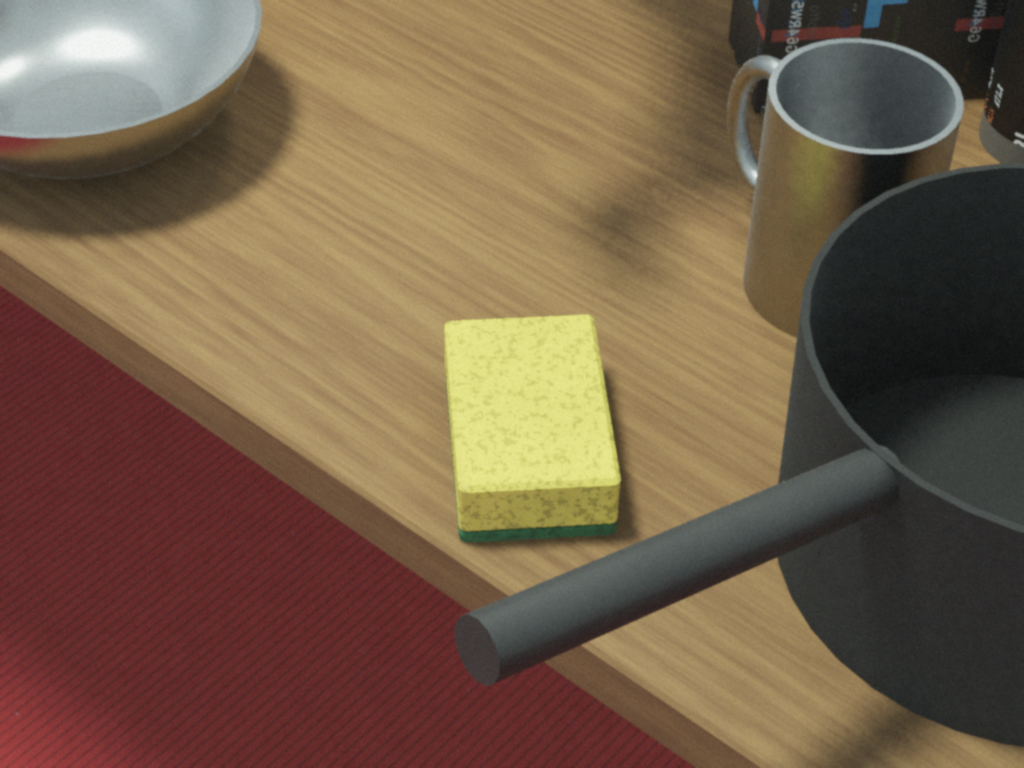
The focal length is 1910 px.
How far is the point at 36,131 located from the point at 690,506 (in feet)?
1.270

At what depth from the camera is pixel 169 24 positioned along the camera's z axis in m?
0.975

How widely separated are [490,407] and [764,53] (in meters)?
0.275

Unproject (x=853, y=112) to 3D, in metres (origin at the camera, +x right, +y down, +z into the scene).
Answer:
(0.152, -0.121, 0.848)

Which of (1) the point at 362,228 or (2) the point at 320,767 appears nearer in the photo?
(1) the point at 362,228

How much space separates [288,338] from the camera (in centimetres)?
84.1

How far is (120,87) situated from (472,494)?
1.141 ft

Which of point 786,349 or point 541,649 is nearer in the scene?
point 541,649

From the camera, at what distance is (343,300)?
859 mm

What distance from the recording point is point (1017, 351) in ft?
2.673

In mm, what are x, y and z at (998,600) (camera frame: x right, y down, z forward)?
(164, 73, 642)

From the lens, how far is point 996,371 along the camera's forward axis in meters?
0.824

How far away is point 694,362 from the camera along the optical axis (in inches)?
32.84

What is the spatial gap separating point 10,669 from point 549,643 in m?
1.023

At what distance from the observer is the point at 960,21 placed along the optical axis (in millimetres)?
937

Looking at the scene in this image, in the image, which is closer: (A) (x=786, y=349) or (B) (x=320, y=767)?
(A) (x=786, y=349)

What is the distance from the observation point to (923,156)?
77.5 centimetres
